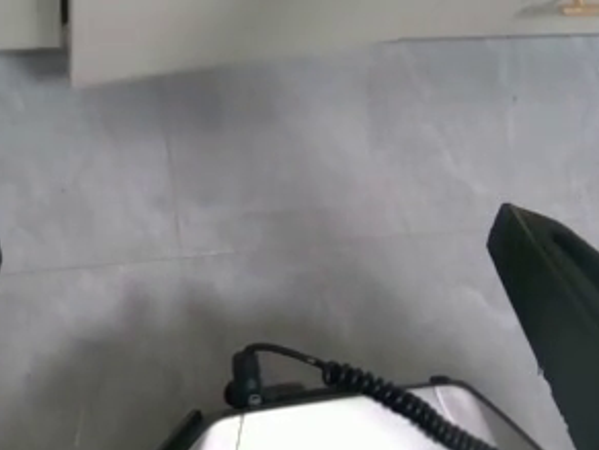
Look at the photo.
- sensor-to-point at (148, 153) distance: 817 millimetres
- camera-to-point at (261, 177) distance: 858 millimetres
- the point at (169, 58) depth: 789 millimetres
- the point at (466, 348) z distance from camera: 893 millimetres
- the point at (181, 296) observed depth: 790 millimetres
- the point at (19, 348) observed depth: 715 millimetres
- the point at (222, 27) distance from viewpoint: 751 millimetres
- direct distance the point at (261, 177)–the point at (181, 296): 186 millimetres
